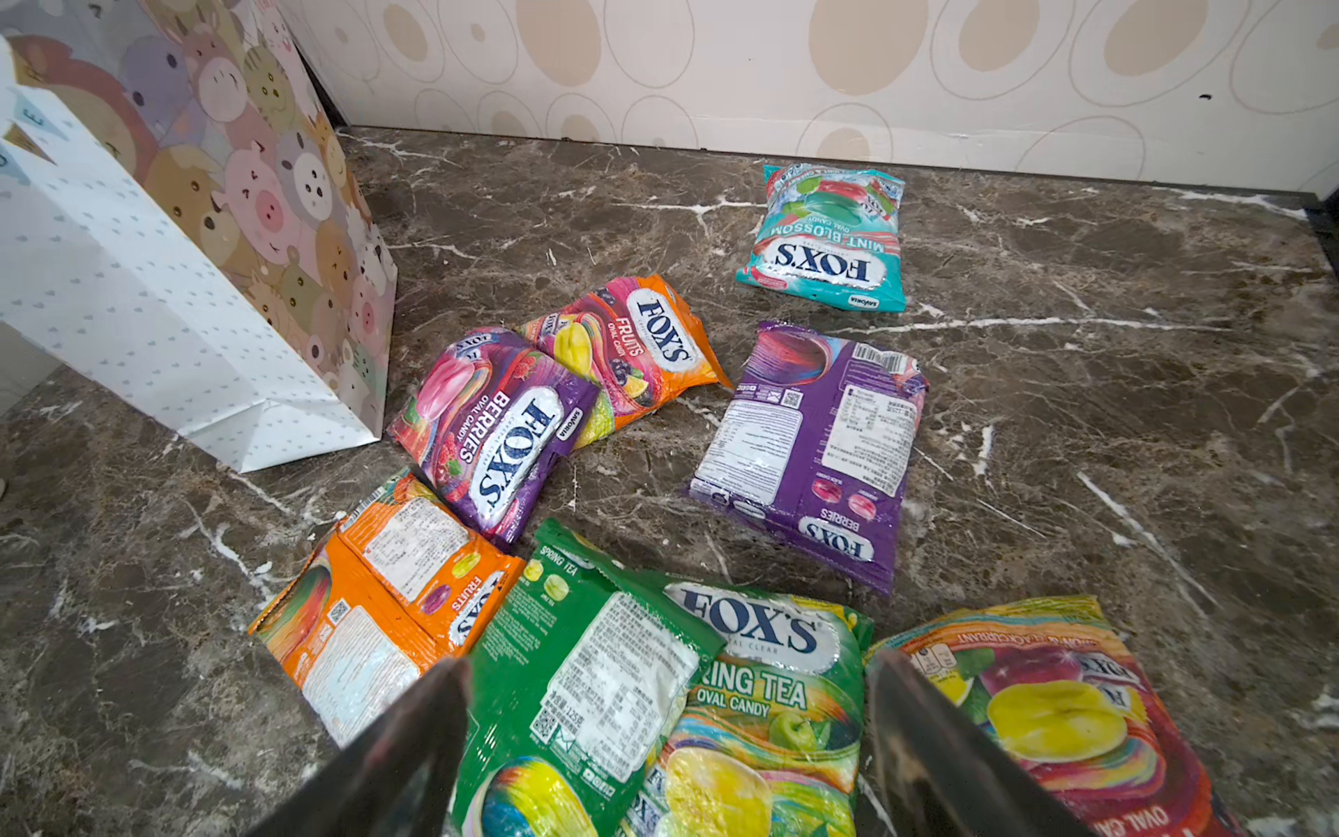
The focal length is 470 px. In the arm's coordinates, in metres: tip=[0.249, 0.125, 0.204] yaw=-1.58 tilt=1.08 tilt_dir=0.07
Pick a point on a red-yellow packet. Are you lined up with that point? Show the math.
Red-yellow packet: pixel (1050, 717)
Spot straight below the gripper: (711, 726)
Offset right in the image ≈ 0.151 m
Offset up in the image ≈ 0.000 m
Image right, in the arm's axes = (cos(yaw), sin(yaw)) = (cos(-1.58), sin(-1.58)) = (-0.009, -1.000)
Image up, in the arm's axes = (-sin(yaw), cos(yaw)) = (1.000, -0.009)
Move = offset right × image right + offset up × image up = 0.151 × (-0.009, -1.000) + 0.000 × (1.000, -0.009) = (-0.001, -0.151) m
New position = tip + move = (0.249, 0.125) + (-0.001, -0.151) = (0.248, -0.026) m
Length of the move = √((-0.001)² + (-0.151)²) = 0.151 m
Lined up (within 0.02 m)? 0.151 ≥ 0.02, so no
